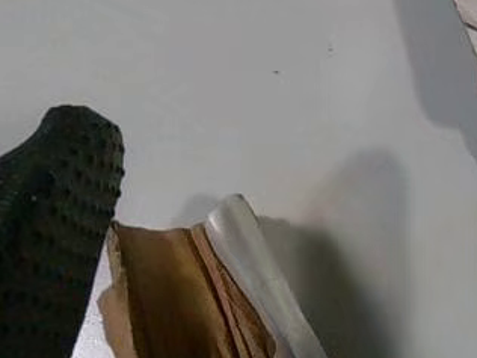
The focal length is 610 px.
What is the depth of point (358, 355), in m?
0.126
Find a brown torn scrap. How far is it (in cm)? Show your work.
Pixel: (187, 336)
Edge pixels: (116, 356), (266, 329)
Size in the image = sqrt((266 - 116)^2 + (356 - 329)^2) = 152 px
True size ≈ 2.8 cm
Depth = focal length * true size / size in the image = 610 * 2.8 / 152 = 11.2 cm
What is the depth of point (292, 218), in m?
0.141
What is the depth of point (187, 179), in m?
0.147
